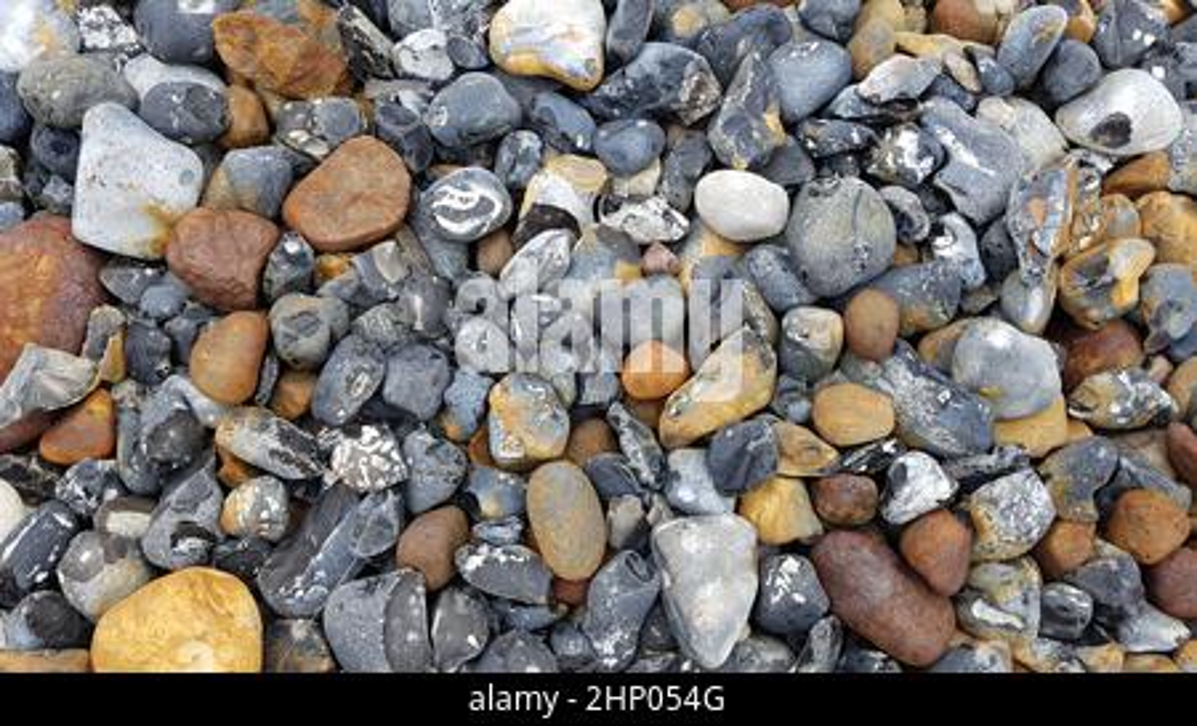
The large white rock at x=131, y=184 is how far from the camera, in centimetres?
Its depth is about 67.2 centimetres.
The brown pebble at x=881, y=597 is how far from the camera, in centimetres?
Its depth is about 63.5 centimetres.
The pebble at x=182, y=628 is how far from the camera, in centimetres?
Its depth is about 61.6 centimetres.
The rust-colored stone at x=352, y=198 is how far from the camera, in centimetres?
Its depth is about 67.7 centimetres.
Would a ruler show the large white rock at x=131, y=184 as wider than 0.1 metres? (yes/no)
No
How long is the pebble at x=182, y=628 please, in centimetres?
Roughly 5.7 centimetres at its longest.
